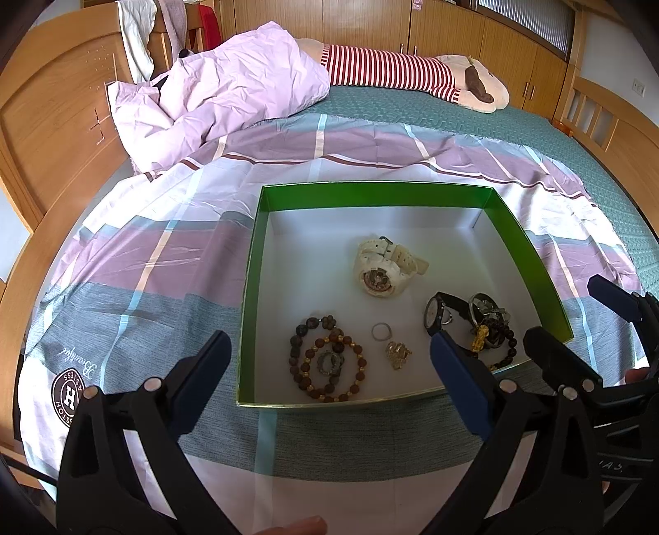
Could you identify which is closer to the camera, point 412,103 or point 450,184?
point 450,184

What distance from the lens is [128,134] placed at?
33.3 cm

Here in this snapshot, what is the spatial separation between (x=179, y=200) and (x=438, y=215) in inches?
14.60

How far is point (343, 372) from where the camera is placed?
0.20m

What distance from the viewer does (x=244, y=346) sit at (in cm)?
15.1

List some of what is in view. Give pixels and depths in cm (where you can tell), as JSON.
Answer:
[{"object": "silver ring", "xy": [381, 331]}, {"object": "crumpled pink quilt", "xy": [231, 87], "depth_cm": 43.1}, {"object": "cream watch", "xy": [381, 270], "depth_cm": 22.3}, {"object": "green box", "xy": [255, 264], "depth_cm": 20.4}, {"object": "gold charm", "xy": [398, 354], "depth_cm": 19.9}, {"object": "black watch", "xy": [439, 315], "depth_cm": 20.3}]

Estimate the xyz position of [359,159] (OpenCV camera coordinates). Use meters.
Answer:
(0.052, -0.175, 0.406)

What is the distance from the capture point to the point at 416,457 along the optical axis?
0.15m

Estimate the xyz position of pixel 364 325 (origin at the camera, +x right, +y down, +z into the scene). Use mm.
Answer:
(33, 59, 229)

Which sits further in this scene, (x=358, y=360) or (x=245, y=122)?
(x=245, y=122)

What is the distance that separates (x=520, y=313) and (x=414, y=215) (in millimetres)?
170

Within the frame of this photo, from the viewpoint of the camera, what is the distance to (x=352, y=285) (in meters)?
0.26

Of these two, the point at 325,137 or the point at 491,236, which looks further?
the point at 325,137

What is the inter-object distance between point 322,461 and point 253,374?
93 millimetres

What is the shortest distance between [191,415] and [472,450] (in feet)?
0.73

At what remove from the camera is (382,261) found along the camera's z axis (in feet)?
0.73

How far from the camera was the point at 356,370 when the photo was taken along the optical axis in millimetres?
202

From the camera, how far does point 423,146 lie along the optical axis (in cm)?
45.1
